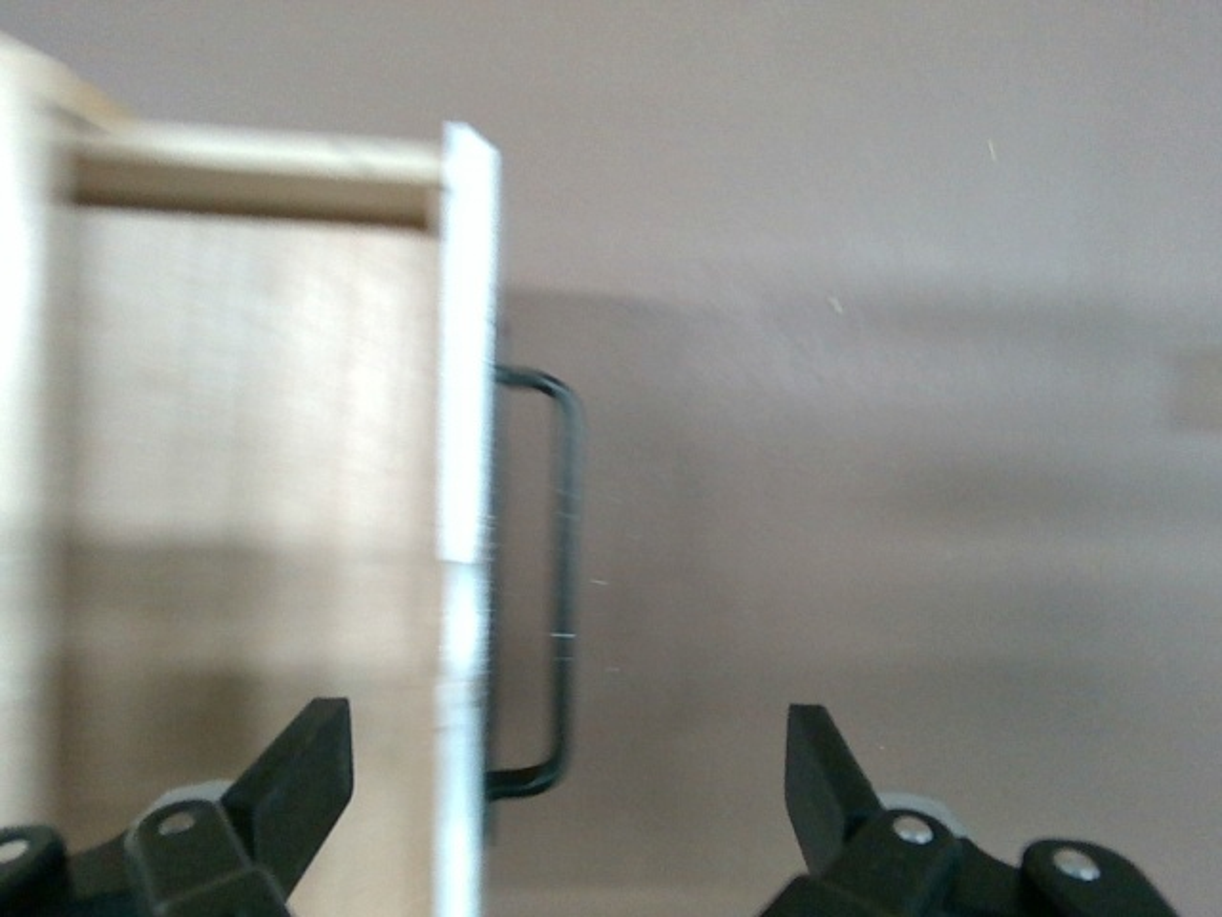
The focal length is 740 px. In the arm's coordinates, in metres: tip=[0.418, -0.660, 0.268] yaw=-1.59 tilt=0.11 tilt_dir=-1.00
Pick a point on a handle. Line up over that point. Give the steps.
Handle: pixel (556, 593)
Spot straight below the gripper: (558, 563)
Gap right in the picture ≈ -0.002 m
Gap up in the picture ≈ -0.018 m
Picture right, in the arm's axes = (cos(yaw), sin(yaw)) = (cos(-1.59), sin(-1.59)) = (-0.019, -1.000)
Picture up, in the arm's axes = (-sin(yaw), cos(yaw)) = (1.000, -0.019)
Move = gap right × picture right + gap up × picture up = -0.002 × (-0.019, -1.000) + (-0.018) × (1.000, -0.019) = (-0.018, 0.002) m
Target = tip + move = (0.418, -0.660) + (-0.018, 0.002) = (0.400, -0.658) m
Distance to move = √((-0.018)² + 0.002²) = 0.018 m
Lined up to begin with (within 0.02 m)? 0.018 < 0.02, so yes
